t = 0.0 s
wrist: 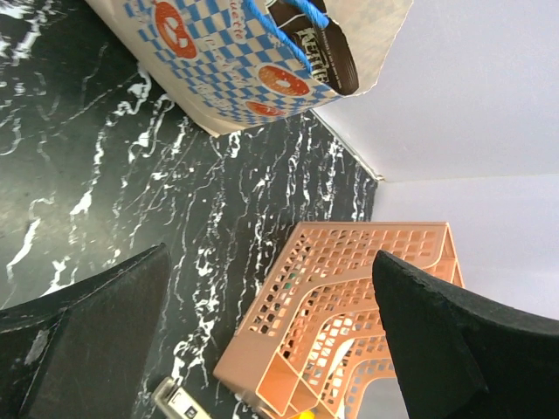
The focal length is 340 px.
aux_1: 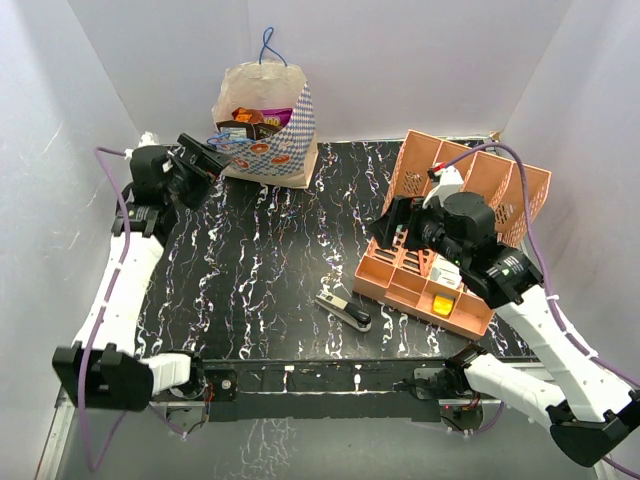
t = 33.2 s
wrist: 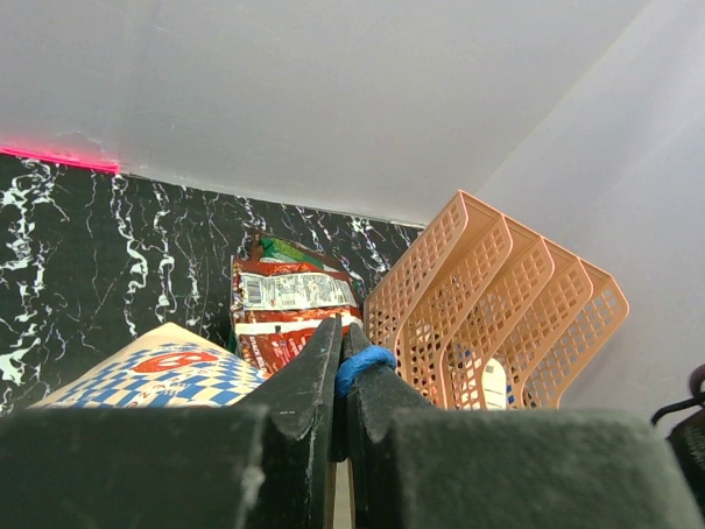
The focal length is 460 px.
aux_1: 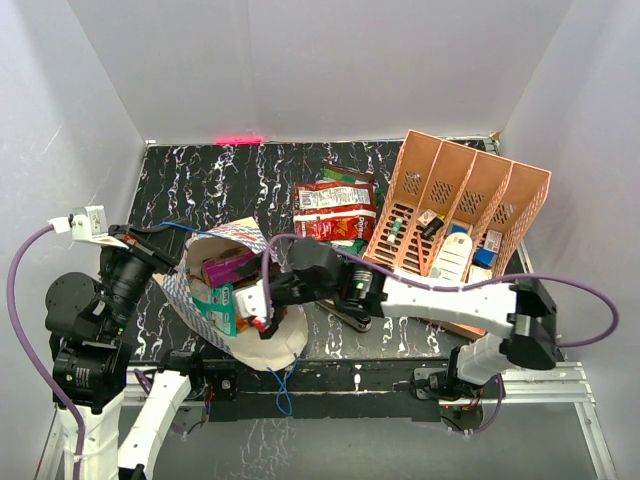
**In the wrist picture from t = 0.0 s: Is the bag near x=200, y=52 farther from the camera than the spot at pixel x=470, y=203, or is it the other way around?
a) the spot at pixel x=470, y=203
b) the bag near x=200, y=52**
a

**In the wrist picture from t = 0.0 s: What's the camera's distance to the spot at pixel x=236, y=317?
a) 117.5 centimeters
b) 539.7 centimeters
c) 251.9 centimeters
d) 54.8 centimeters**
d

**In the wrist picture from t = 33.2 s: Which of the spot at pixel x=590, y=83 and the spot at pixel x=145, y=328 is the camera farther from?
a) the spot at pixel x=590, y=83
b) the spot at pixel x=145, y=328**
a

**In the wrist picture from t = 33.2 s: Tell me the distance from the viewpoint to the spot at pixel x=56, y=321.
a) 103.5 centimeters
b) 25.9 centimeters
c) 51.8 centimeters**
c

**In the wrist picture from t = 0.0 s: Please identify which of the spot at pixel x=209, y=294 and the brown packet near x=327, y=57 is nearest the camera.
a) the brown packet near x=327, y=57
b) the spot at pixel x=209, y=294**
a

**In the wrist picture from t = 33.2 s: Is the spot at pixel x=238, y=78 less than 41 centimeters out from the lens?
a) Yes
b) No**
b

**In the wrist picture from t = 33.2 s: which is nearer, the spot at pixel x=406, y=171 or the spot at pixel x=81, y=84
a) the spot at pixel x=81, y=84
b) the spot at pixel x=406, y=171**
a

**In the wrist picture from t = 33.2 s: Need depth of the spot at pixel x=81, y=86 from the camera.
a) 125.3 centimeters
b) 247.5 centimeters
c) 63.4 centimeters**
c

